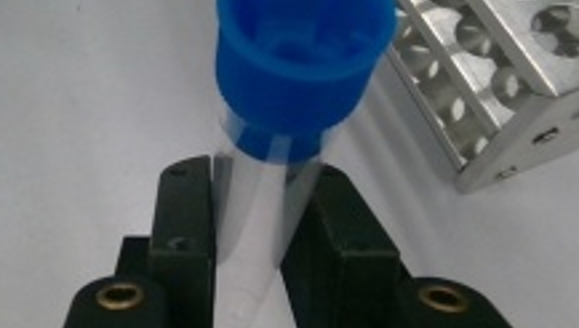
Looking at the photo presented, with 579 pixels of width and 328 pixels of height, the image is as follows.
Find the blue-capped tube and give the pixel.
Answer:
(292, 92)

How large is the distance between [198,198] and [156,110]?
0.168 metres

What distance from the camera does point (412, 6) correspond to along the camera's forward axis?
0.721ft

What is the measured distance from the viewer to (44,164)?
230 mm

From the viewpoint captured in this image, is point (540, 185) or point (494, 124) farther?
point (540, 185)

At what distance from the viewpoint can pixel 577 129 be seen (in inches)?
8.49

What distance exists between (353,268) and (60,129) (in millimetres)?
195

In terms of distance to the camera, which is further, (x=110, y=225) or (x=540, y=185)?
(x=540, y=185)

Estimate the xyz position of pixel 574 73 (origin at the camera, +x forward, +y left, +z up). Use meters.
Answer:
(0.174, -0.077, 0.025)

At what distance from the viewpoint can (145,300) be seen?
0.066 meters

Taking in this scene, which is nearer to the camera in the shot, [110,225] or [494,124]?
[494,124]

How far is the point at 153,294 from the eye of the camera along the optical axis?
0.067m

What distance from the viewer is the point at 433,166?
0.795ft

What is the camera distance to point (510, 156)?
0.216 m

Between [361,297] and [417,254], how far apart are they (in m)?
0.157

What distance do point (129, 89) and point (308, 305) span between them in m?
0.183

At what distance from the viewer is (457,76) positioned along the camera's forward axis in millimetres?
210

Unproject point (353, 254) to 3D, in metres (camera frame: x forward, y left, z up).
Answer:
(0.075, -0.008, -0.011)
